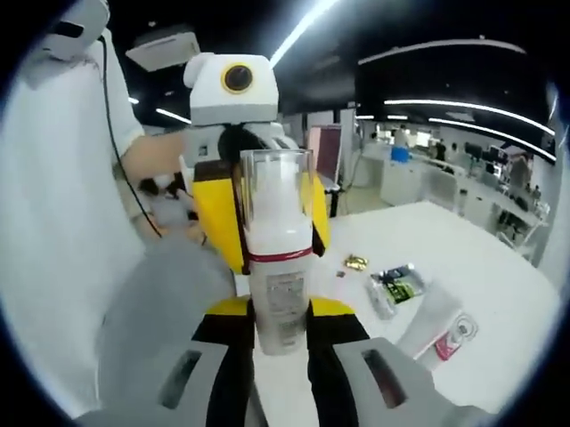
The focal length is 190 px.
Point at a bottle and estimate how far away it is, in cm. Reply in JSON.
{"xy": [278, 175], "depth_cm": 6.8}
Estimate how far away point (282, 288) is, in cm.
7.8
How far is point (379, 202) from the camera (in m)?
2.92
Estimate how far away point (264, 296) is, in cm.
7.9
